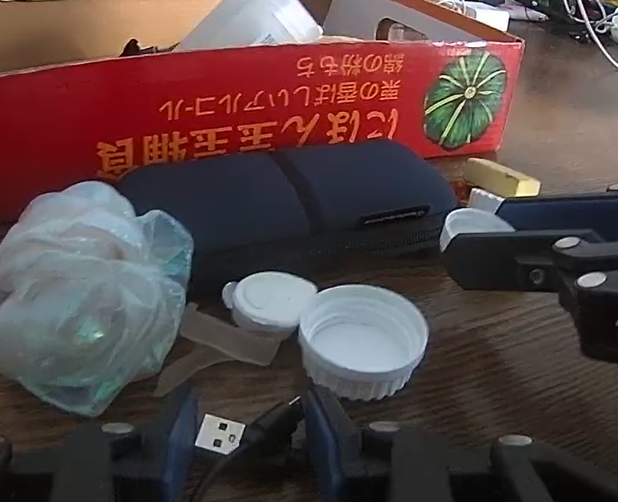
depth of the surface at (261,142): 27.9 cm.
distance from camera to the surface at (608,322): 12.7 cm.
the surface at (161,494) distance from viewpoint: 9.4 cm.
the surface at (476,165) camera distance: 27.1 cm.
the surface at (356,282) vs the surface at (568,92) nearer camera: The surface at (356,282).
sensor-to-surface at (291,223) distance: 21.6 cm.
